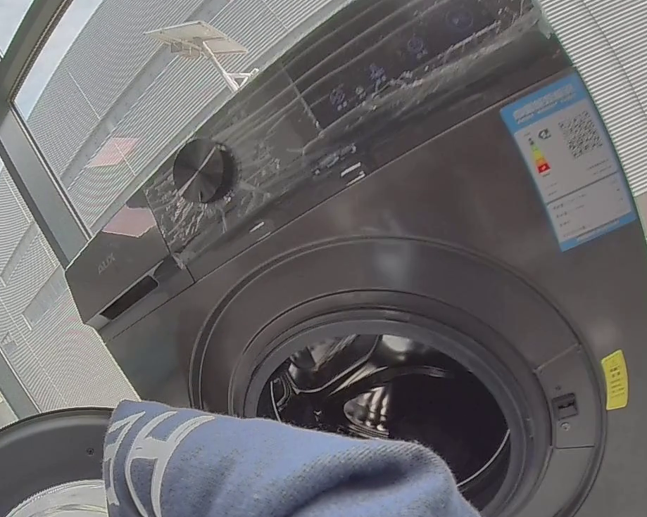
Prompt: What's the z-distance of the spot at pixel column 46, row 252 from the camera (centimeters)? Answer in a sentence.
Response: The distance from the camera to the spot at pixel column 46, row 252 is 146.9 centimeters.

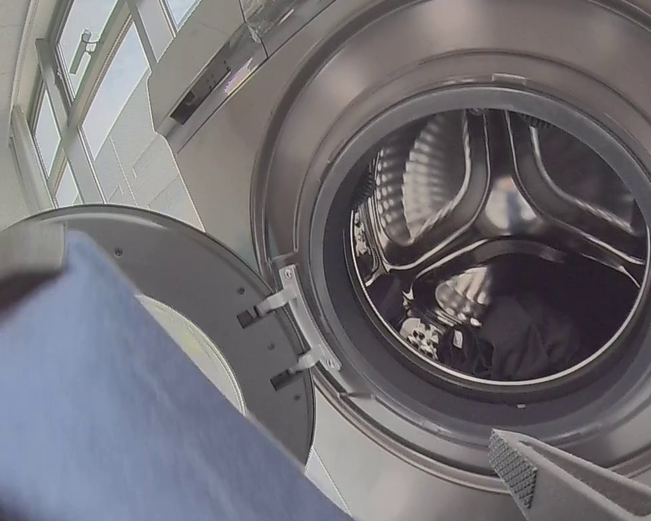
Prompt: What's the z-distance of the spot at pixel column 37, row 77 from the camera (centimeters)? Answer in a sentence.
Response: The distance from the camera to the spot at pixel column 37, row 77 is 243.2 centimeters.

